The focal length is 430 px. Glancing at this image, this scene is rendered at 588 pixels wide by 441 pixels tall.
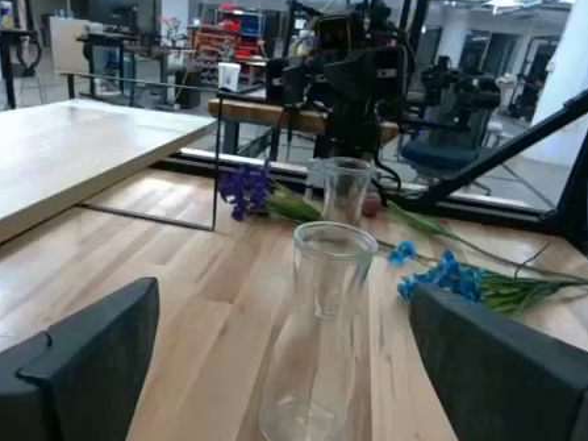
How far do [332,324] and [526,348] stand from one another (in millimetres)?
189

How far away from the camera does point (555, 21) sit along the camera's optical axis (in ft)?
12.839

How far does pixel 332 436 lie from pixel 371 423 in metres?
0.033

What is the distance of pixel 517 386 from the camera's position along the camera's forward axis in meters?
0.074

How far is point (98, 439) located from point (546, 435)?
73mm

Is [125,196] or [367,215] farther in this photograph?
[367,215]

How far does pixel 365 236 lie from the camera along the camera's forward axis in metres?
0.243

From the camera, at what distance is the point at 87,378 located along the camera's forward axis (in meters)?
0.066

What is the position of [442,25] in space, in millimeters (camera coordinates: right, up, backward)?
(1361, 1800, -4104)

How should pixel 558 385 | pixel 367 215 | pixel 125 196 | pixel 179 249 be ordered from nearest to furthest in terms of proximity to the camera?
pixel 558 385
pixel 179 249
pixel 125 196
pixel 367 215

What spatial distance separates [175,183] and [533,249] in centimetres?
57.0

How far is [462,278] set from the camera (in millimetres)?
451

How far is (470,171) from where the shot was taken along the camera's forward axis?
0.730m

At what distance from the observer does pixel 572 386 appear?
64 millimetres

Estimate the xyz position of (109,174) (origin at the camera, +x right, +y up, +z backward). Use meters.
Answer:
(-0.126, 0.031, -0.281)

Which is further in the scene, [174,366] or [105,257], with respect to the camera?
[105,257]

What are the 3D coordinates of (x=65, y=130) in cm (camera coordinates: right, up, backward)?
(-20.6, 8.1, -36.5)

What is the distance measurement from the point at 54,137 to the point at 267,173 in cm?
34.6

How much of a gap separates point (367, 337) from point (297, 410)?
115 millimetres

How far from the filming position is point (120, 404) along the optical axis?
3.14 inches

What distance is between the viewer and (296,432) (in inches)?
11.19

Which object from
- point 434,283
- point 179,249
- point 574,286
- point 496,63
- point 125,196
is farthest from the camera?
point 496,63
